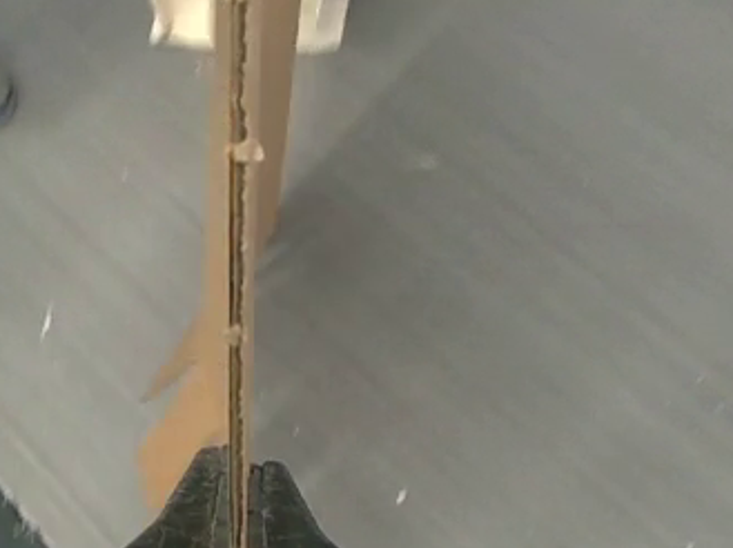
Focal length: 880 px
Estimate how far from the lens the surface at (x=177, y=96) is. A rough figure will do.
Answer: 67 cm
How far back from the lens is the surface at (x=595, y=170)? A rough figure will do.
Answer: 63 cm
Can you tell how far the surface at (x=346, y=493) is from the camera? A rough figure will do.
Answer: 55 cm
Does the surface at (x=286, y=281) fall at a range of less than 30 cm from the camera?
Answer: no
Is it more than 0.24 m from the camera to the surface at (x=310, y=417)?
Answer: yes
